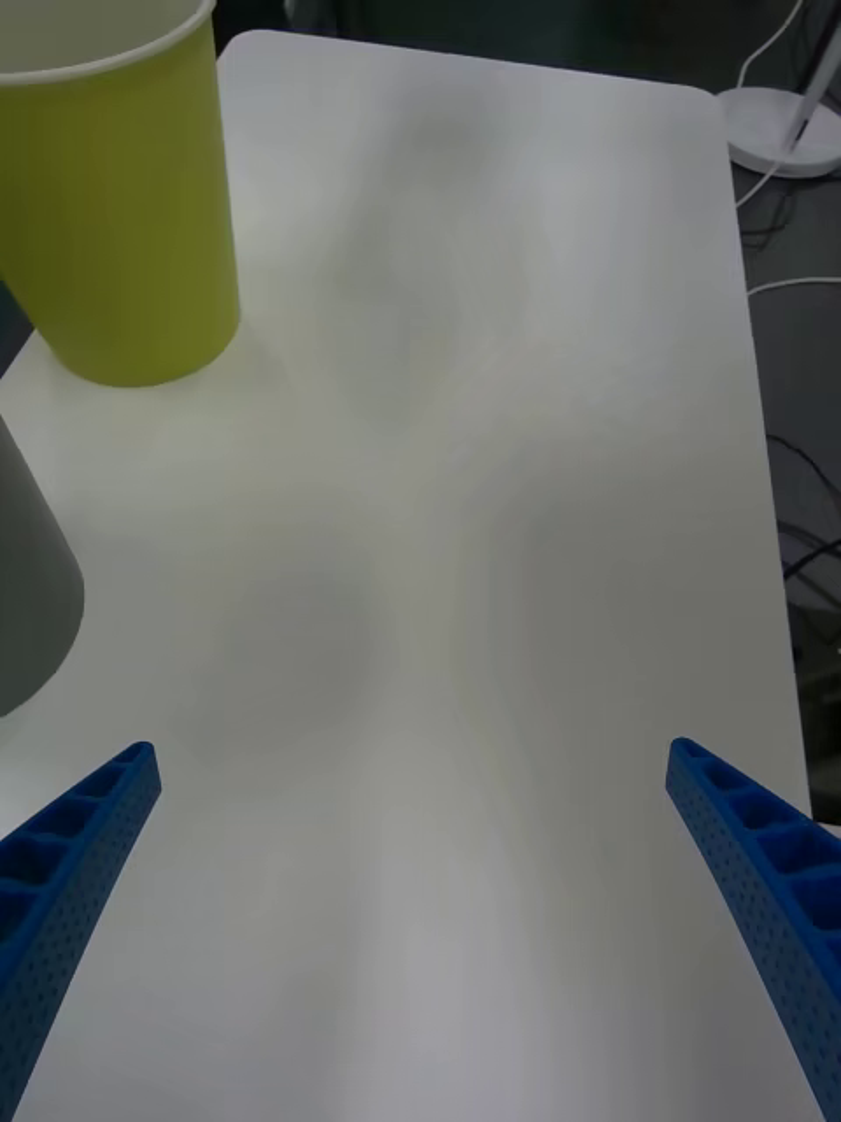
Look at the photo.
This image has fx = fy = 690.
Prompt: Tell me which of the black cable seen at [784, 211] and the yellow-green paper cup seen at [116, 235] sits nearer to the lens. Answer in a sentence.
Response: Of the black cable seen at [784, 211] and the yellow-green paper cup seen at [116, 235], the one in front from the camera's view is the yellow-green paper cup.

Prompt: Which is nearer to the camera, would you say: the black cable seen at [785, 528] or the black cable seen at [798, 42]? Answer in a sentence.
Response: Between the black cable seen at [785, 528] and the black cable seen at [798, 42], the one that comes first in depth is the black cable seen at [785, 528].

